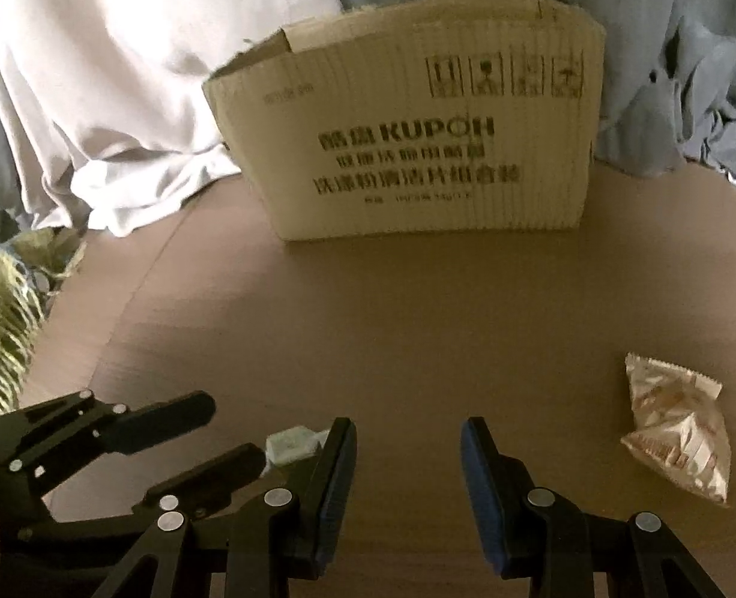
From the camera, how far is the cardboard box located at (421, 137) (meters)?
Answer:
approx. 0.198 m
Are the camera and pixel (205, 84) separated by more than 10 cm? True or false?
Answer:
true
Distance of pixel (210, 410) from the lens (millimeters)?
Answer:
approx. 161 mm
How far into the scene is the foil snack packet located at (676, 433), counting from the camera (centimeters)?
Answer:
approx. 10.3 cm
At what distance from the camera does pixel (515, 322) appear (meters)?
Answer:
approx. 0.201 m
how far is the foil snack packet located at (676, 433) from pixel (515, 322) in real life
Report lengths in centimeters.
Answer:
approx. 11.3 cm
